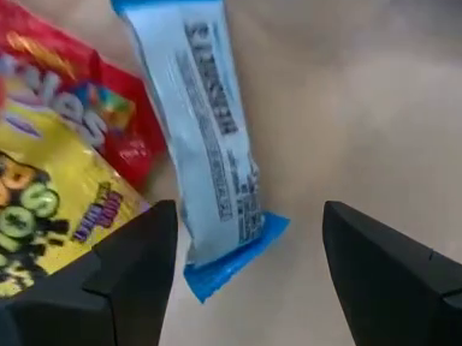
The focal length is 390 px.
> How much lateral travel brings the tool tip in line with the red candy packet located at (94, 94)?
left: 1.8 inches
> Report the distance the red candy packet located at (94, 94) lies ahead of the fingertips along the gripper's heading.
about 0.4 inches
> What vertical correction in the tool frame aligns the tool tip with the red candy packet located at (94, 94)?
up: 1.3 inches
